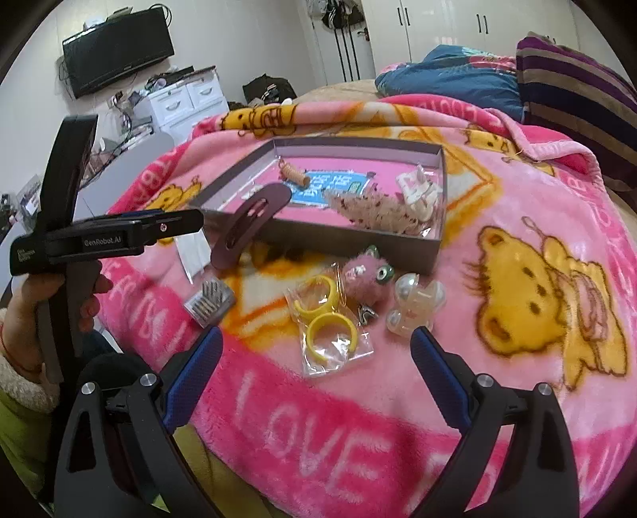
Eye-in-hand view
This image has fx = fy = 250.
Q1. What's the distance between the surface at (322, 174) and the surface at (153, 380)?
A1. 34.1cm

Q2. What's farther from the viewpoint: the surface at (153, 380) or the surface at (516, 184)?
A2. the surface at (516, 184)

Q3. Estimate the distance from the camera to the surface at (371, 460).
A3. 11.3cm

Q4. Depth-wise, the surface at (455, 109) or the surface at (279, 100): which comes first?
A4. the surface at (455, 109)

